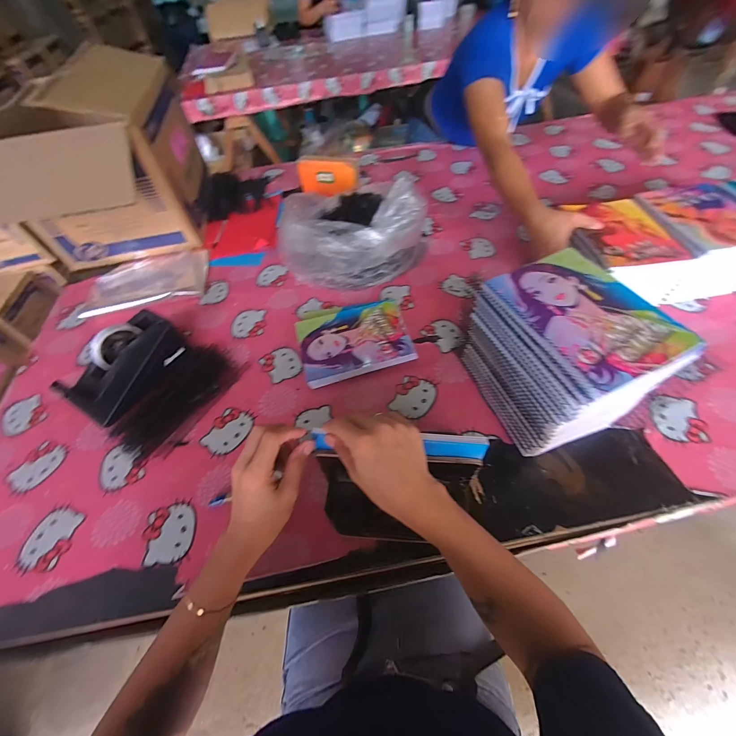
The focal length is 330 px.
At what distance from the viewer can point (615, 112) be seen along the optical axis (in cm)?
81.7

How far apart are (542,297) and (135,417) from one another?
670mm

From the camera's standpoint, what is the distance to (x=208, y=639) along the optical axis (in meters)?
0.337

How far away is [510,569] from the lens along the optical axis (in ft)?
1.072

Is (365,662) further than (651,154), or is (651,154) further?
(651,154)

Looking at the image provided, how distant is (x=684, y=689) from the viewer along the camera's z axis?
1007 mm

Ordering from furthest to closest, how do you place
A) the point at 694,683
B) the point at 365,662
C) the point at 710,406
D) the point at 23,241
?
the point at 23,241
the point at 694,683
the point at 710,406
the point at 365,662

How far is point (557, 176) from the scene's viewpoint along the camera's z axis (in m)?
0.964

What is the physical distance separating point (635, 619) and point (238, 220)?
5.766ft

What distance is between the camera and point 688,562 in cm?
115.9

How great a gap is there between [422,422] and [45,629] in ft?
1.915

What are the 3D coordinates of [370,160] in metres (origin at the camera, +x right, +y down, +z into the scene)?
(0.010, -0.696, 1.119)

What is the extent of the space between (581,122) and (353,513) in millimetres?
1477

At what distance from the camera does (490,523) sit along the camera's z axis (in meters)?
0.456

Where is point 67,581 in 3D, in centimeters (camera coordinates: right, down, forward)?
(-41.4, 29.4, 46.0)

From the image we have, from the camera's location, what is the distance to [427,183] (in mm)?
996

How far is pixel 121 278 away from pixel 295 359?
58.3 centimetres

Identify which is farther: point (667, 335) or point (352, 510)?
point (352, 510)

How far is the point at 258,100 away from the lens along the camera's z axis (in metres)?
1.825

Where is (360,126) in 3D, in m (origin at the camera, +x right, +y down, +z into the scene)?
(-0.050, -1.552, 2.143)

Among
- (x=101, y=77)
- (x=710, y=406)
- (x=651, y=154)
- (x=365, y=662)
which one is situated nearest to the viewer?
(x=365, y=662)

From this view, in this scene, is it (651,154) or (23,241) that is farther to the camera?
(23,241)

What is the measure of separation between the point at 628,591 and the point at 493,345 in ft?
4.042
